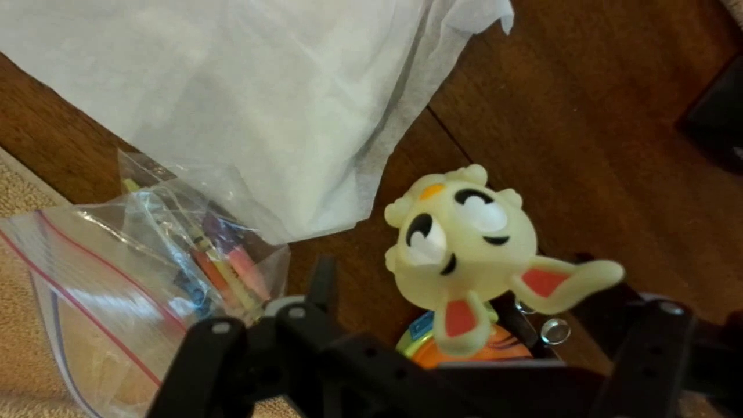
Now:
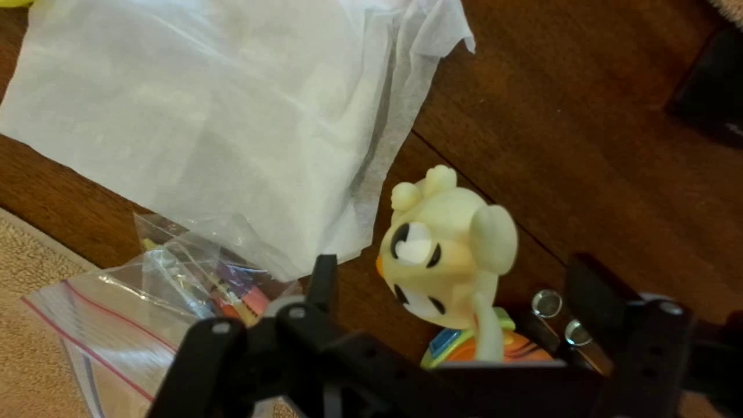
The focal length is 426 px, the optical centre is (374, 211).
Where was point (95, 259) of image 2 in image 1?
[68, 193]
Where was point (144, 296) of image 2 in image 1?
[124, 239]
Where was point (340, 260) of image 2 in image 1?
[333, 230]
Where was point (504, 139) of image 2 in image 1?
[517, 130]
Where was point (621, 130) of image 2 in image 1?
[631, 139]
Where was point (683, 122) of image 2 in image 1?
[689, 140]
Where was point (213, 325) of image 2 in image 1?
on the gripper
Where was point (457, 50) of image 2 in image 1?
[490, 29]
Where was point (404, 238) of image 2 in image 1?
moved
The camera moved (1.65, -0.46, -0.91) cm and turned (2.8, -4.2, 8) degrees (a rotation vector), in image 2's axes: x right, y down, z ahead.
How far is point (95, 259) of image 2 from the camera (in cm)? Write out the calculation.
In image 1: (68, 193)
Lens distortion: small
With the camera's turn undone = (68, 193) rotated by (-2.8, 4.2, -8) degrees = (114, 253)
Shift in x = 114 - 95 = 19 px
Pixels from centre = 114 - 374 = -260 px
Depth = (focal length × move right - pixels from centre × move ahead) / shift = (426 × 1.65 - (-260) × (-0.91)) / 19 = (702.9 - 236.6) / 19 = 466.3 / 19 = 24.5 cm
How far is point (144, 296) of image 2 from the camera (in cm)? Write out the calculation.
In image 1: (124, 239)
Lens distortion: small
With the camera's turn undone = (124, 239) rotated by (-2.8, 4.2, -8) degrees = (170, 290)
Shift in x = 170 - 144 = 26 px
Pixels from centre = 170 - 374 = -204 px
Depth = (focal length × move right - pixels from centre × move ahead) / shift = (426 × 1.65 - (-204) × (-0.91)) / 26 = (702.9 - 185.64) / 26 = 517.26 / 26 = 19.9 cm
